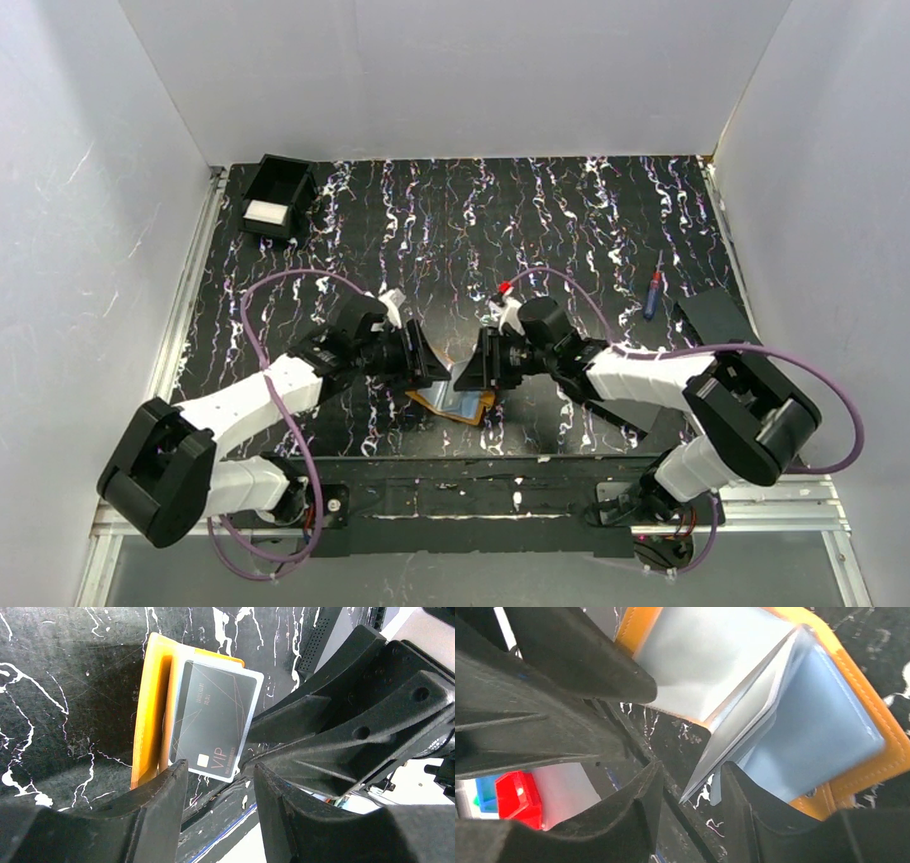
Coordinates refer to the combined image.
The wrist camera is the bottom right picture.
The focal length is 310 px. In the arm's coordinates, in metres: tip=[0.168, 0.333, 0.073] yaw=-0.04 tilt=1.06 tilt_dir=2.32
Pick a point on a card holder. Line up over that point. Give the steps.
Card holder: at (858, 703)
Spot straight below the gripper: (770, 745)
Offset right in the picture ≈ 0.053 m
Offset up in the picture ≈ 0.031 m
Picture right, in the arm's axes = (cos(yaw), sin(yaw)) = (cos(-0.04), sin(-0.04)) = (0.999, -0.040)
Picture up, in the arm's axes = (-sin(yaw), cos(yaw)) = (0.040, 0.999)
Move = offset right · picture right + offset up · picture up = 0.053 · (0.999, -0.040) + 0.031 · (0.040, 0.999) = (0.054, 0.029) m
Goal = tip + move = (0.168, 0.333) + (0.054, 0.029) = (0.222, 0.362) m
Length of the move = √(0.054² + 0.029²) = 0.061 m
Lined up before moving (within 0.02 m)? 0.061 ≥ 0.02, so no
